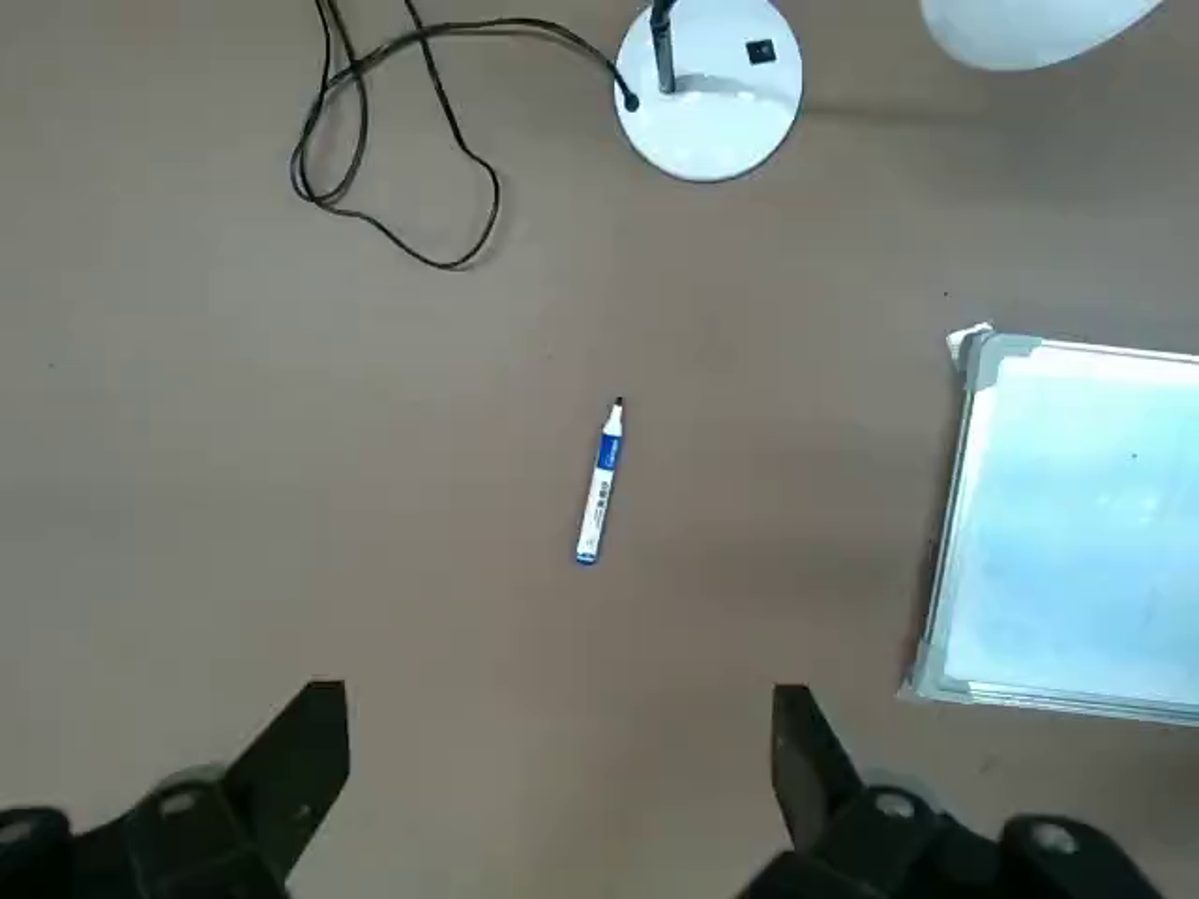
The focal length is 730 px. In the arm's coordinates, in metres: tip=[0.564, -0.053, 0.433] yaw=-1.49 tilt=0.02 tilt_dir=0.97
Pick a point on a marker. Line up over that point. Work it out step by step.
Marker: at (609, 439)
Spot straight below the gripper: (610, 463)
Gap right in the image ≈ 0.000 m
Gap up in the image ≈ 0.019 m
Image right, in the arm's axes = (cos(yaw), sin(yaw)) = (cos(-1.49), sin(-1.49)) = (0.081, -0.997)
Image up, in the arm's axes = (-sin(yaw), cos(yaw)) = (0.997, 0.081)
Move = gap right * image right + gap up * image up = 0.000 * (0.081, -0.997) + 0.019 * (0.997, 0.081) = (0.019, 0.002) m
New position = tip + move = (0.564, -0.053) + (0.019, 0.002) = (0.583, -0.051) m
Distance to move = sqrt(0.019^2 + 0.002^2) = 0.019 m
Lined up to begin with (within 0.02 m)? 0.019 < 0.02, so yes
